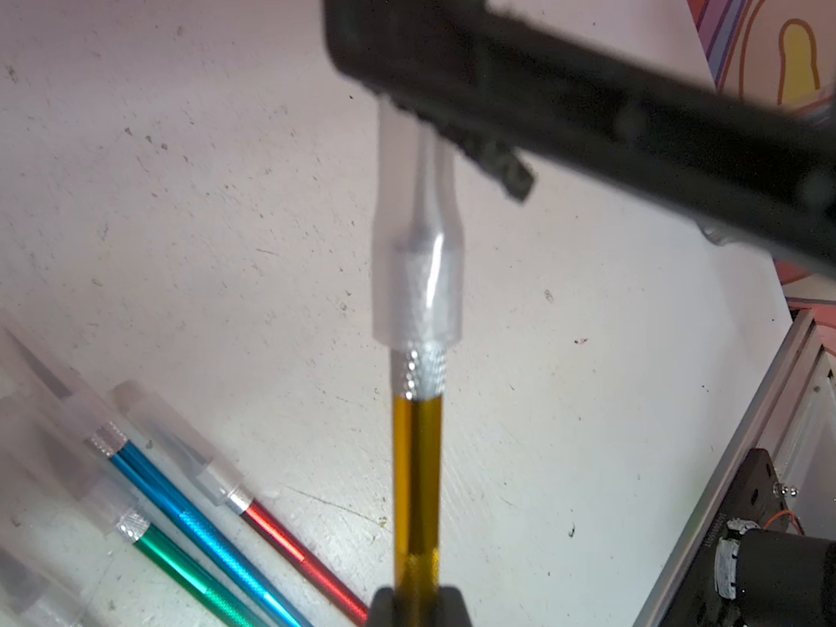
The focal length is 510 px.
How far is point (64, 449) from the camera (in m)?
0.146
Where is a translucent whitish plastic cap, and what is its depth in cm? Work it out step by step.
Location: (200, 461)
Opposite edges: (122, 384), (246, 508)
Apparent span = sqrt((246 - 122)**2 + (508 - 384)**2) = 175 px
Actual span ~ 5.4 cm
Distance from the camera = focal length * actual span / apparent span = 510 * 5.4 / 175 = 15.7 cm
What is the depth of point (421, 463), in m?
0.075
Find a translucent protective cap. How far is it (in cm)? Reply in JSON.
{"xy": [44, 376], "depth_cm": 14.6}
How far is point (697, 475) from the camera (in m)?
0.357
